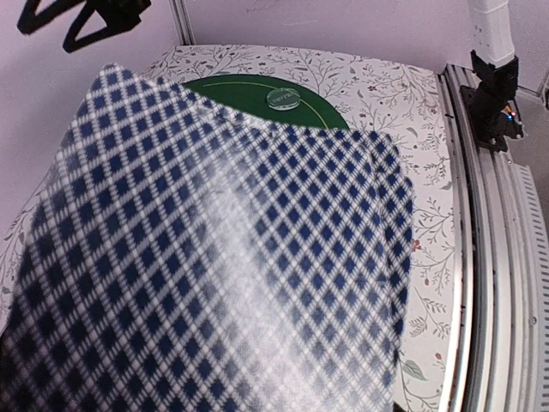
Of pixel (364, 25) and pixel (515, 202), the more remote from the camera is pixel (364, 25).
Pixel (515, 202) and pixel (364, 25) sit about 20.4 inches from each other.
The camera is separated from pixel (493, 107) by 15.9 inches.
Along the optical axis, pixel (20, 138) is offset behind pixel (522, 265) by 3.9 inches.
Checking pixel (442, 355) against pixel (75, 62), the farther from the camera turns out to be pixel (75, 62).
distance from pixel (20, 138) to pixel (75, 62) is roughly 7.5 inches
